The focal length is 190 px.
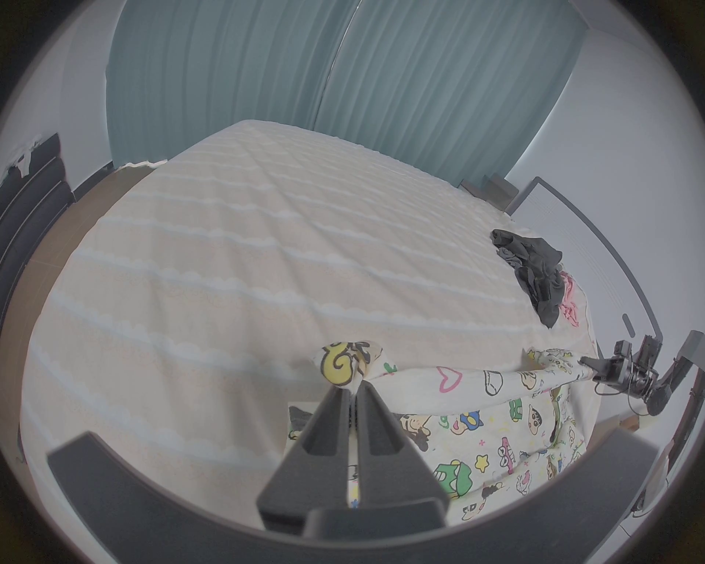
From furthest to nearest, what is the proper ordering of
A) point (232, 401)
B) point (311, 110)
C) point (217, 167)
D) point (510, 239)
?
point (311, 110), point (510, 239), point (217, 167), point (232, 401)

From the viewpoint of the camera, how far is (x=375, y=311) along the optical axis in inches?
8.95

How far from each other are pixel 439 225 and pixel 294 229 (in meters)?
0.41

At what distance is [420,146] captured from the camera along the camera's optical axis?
1131 mm

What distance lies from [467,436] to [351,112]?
1.43 metres

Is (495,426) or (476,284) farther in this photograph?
(476,284)

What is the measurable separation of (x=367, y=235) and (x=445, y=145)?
1391 millimetres

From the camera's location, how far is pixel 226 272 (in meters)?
0.19

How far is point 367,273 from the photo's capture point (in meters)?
0.27

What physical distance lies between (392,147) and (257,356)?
1444 mm

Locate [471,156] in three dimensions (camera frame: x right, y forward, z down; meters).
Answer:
(0.971, 1.212, -1.023)

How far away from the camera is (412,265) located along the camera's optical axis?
321 millimetres

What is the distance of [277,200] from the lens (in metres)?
0.31

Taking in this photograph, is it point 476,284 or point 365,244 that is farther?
point 476,284

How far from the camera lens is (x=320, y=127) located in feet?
3.18

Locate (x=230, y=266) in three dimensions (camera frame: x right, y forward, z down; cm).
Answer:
(-14.1, 19.8, -1.9)

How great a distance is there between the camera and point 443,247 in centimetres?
41.6

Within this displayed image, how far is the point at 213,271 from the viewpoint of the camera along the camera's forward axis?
188mm

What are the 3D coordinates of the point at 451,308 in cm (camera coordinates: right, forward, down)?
(16.0, 28.2, 4.1)

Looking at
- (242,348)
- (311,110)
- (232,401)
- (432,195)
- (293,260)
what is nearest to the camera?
(232,401)

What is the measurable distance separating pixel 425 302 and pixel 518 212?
5.763 ft

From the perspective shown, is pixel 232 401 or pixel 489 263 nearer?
pixel 232 401

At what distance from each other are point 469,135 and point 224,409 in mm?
1815
